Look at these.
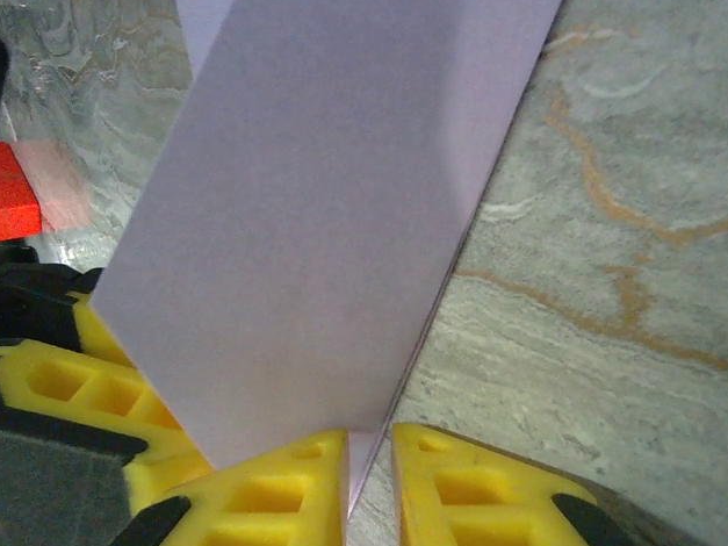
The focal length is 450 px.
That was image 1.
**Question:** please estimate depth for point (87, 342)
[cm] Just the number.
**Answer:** 11.6

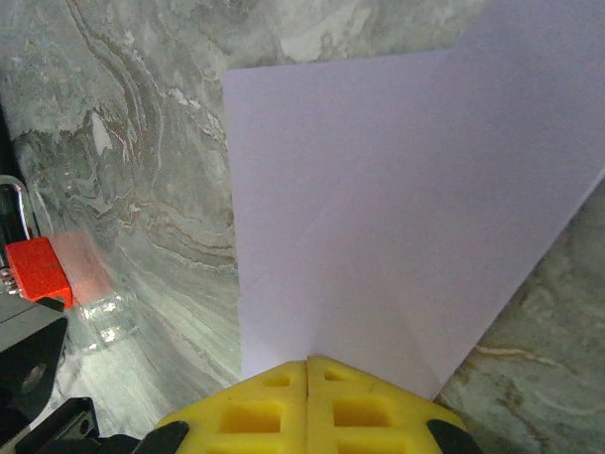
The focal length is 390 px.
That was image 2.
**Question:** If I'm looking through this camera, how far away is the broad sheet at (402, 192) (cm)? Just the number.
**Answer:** 6.4

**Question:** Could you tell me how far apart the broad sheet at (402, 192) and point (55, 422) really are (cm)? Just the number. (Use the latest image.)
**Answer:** 18.3

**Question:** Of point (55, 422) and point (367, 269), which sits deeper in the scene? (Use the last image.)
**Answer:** point (55, 422)

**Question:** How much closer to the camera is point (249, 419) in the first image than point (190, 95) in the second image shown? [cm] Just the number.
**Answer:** 2.2

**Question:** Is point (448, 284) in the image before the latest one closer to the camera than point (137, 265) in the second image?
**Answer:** Yes.

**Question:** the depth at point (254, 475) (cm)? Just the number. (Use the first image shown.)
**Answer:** 7.1

